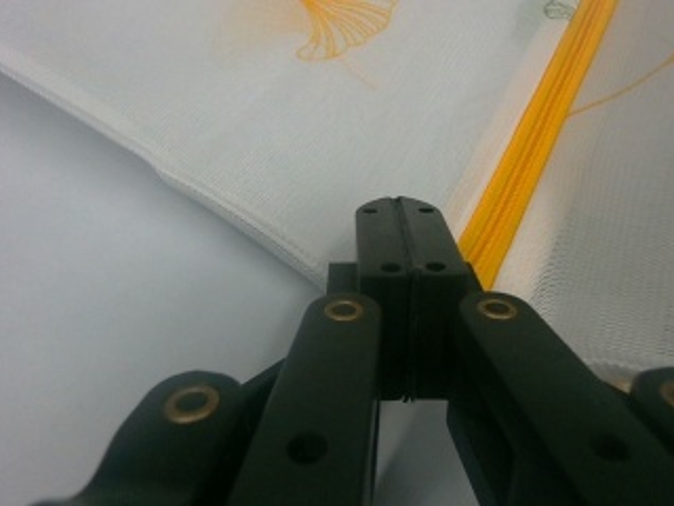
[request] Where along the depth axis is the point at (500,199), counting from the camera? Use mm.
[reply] 111
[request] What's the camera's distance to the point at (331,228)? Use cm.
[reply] 11.6
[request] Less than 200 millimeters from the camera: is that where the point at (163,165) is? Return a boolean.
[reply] true
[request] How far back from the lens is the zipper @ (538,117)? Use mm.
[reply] 129
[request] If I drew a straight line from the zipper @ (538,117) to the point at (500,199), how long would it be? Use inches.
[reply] 1.4
